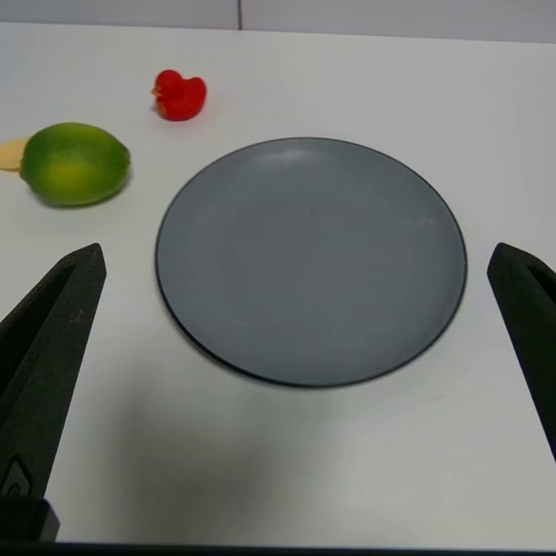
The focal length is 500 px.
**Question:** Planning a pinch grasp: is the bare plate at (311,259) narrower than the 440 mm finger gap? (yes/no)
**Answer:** Yes

